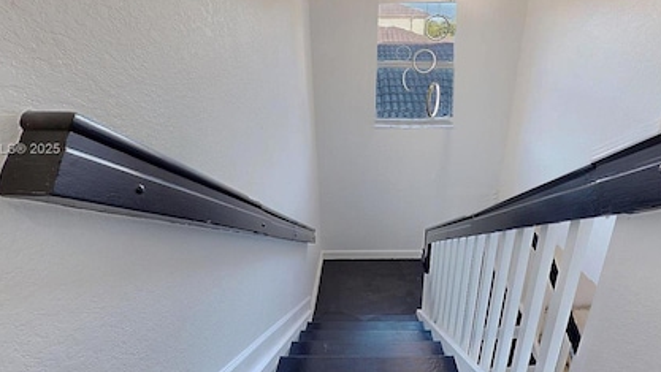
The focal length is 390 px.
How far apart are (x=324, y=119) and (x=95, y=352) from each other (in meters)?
3.16

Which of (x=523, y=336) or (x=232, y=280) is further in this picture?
(x=232, y=280)

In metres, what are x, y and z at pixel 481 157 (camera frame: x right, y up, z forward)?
(1.47, 0.28, 3.68)

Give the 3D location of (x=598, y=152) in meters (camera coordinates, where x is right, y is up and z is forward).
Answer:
(1.30, 0.16, 1.79)

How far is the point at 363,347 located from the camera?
2.32 meters

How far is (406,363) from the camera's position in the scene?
1.90 meters

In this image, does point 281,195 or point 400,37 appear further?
point 400,37

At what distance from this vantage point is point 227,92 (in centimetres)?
128

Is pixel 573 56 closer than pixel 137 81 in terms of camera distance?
No

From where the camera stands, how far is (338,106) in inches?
143

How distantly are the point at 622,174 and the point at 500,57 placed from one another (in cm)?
279

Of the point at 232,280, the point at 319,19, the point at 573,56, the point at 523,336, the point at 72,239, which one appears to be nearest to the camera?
the point at 72,239

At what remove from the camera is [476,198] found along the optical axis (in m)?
3.89

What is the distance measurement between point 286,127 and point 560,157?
5.50 feet

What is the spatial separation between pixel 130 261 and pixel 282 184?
5.13 feet

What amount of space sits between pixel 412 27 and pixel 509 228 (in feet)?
8.37

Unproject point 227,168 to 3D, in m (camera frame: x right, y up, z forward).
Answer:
(-0.33, 0.06, 1.31)

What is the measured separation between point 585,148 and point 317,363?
1.72 m

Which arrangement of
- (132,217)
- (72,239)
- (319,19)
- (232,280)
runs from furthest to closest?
1. (319,19)
2. (232,280)
3. (132,217)
4. (72,239)

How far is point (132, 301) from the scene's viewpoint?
0.79 meters

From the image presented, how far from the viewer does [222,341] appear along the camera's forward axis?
4.23ft

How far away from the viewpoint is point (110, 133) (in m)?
0.60

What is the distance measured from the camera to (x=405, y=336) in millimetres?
2563
